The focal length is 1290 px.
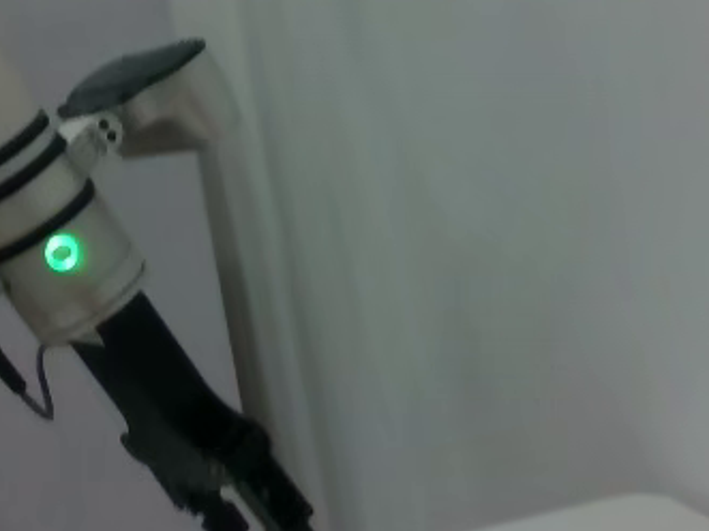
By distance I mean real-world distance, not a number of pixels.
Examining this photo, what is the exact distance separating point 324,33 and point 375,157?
0.14 meters

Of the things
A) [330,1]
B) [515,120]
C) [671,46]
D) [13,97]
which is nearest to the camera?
[13,97]

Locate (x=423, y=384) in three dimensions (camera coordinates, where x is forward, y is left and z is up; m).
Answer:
(1.140, -0.060, -0.104)

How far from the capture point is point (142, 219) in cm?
155.6

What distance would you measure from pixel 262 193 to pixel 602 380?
2.282 feet

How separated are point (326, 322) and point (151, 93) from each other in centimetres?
82.9

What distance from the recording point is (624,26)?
0.75m

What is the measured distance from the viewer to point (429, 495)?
3.867 ft

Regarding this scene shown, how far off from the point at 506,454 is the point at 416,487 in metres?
0.21

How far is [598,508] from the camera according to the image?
79.2 centimetres

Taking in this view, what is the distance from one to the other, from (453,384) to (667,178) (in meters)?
0.38

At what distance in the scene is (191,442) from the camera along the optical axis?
57.0 cm

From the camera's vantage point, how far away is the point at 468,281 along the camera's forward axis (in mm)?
1016

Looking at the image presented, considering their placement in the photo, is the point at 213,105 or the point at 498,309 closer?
the point at 213,105

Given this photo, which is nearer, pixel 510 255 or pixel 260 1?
pixel 510 255

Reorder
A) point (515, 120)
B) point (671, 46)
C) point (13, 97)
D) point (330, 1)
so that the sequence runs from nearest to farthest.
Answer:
point (13, 97) < point (671, 46) < point (515, 120) < point (330, 1)

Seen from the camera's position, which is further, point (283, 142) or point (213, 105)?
point (283, 142)

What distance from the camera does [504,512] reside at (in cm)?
104.0

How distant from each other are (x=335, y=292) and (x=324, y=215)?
0.08 metres

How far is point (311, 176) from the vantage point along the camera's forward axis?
4.272 ft

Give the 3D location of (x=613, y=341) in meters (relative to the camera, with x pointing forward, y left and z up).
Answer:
(0.835, -0.165, -0.048)

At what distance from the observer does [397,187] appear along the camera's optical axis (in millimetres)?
1100

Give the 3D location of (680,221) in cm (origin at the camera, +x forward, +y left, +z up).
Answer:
(74.2, -18.4, 2.5)
